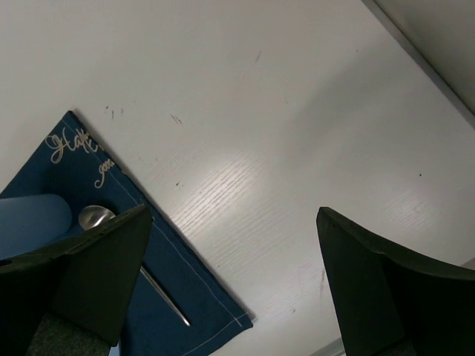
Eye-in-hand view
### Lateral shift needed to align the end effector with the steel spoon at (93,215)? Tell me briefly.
Maybe 0.193 metres left.

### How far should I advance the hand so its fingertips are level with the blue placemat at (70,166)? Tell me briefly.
About 0.180 metres, forward only.

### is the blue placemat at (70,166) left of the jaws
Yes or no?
yes

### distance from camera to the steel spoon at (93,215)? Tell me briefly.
Roughly 0.379 metres from the viewpoint.

